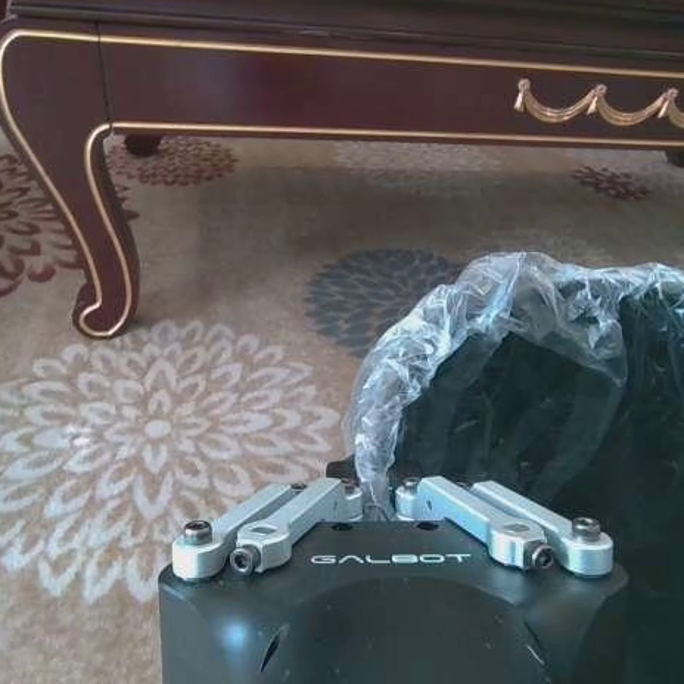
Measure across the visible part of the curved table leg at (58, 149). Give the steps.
Actual size ≈ 40.9 cm
Edges: (36, 27), (94, 337)
Size in pixels = √((94 − 36)² + (337 − 27)²) = 315 px
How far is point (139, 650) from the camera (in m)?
0.525
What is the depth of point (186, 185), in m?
1.286
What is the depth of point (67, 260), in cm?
100.5
